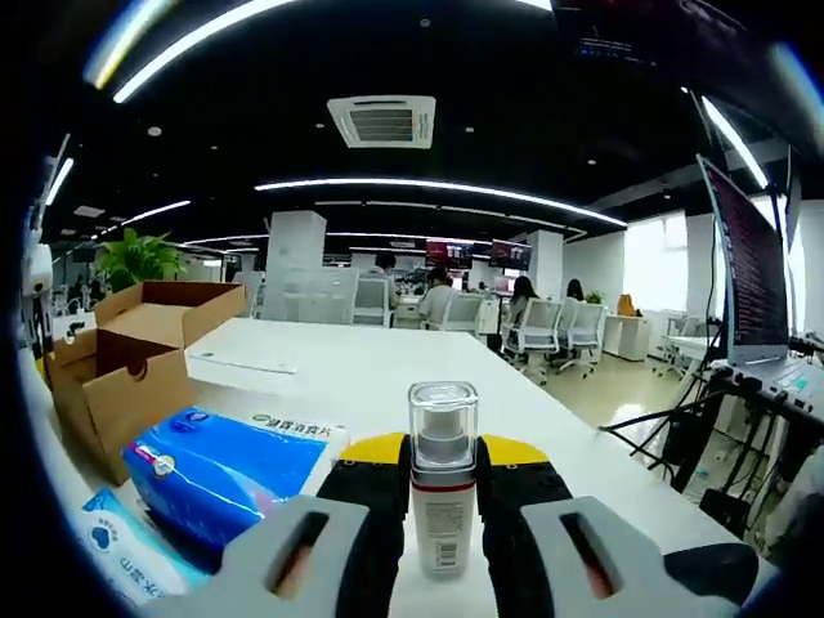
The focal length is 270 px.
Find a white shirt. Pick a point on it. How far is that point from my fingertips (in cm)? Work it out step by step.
Where the fingertips would meet: pixel (457, 423), depth ≈ 12.8 cm
White shirt: pixel (433, 305), depth ≈ 277.4 cm
Forward = object depth − fingertip depth = 277.4 − 12.8 = 264.6 cm
Right of the fingertips ≈ -2.4 cm
Down from the fingertips ≈ -13.2 cm
Total distance = √(forward² + right² + down²) = √(264.6² + (-2.4)² + (-13.2)²) = 264.9 cm
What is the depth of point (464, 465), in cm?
9.3
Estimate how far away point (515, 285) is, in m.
2.980
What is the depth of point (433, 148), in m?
2.823
